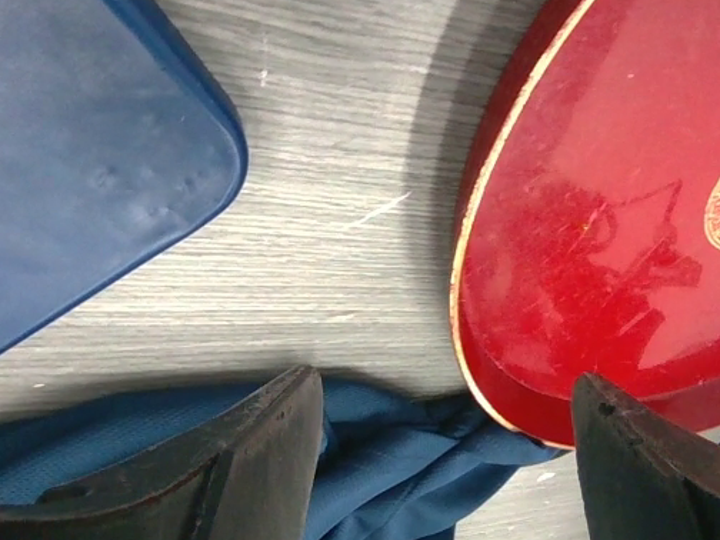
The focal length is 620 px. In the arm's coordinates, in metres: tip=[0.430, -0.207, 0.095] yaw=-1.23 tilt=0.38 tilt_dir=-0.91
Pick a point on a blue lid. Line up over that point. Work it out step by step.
Blue lid: at (47, 155)
Going straight down, the gripper lands at: (363, 212)
Error right in the image ≈ -0.077 m
Error up in the image ≈ 0.041 m
Image right, in the arm's axes = (cos(yaw), sin(yaw)) = (cos(-1.23), sin(-1.23)) = (0.334, -0.942)
Image up, in the arm's axes = (-sin(yaw), cos(yaw)) = (0.942, 0.334)
Move = error right × image right + error up × image up = -0.077 × (0.334, -0.942) + 0.041 × (0.942, 0.334) = (0.013, 0.086) m
New position = tip + move = (0.430, -0.207) + (0.013, 0.086) = (0.443, -0.121) m
Length of the move = √(0.013² + 0.086²) = 0.087 m
Lined up before the move (within 0.02 m)? 0.087 ≥ 0.02, so no
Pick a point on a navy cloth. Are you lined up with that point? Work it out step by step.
Navy cloth: at (417, 459)
Going straight down, the gripper lands at: (363, 212)
Error right in the image ≈ 0.006 m
Error up in the image ≈ -0.115 m
Image right, in the arm's axes = (cos(yaw), sin(yaw)) = (cos(-1.23), sin(-1.23)) = (0.334, -0.942)
Image up, in the arm's axes = (-sin(yaw), cos(yaw)) = (0.942, 0.334)
Move = error right × image right + error up × image up = 0.006 × (0.334, -0.942) + (-0.115) × (0.942, 0.334) = (-0.106, -0.044) m
New position = tip + move = (0.430, -0.207) + (-0.106, -0.044) = (0.324, -0.251) m
Length of the move = √((-0.106)² + (-0.044)²) = 0.115 m
Lined up (within 0.02 m)? 0.115 ≥ 0.02, so no
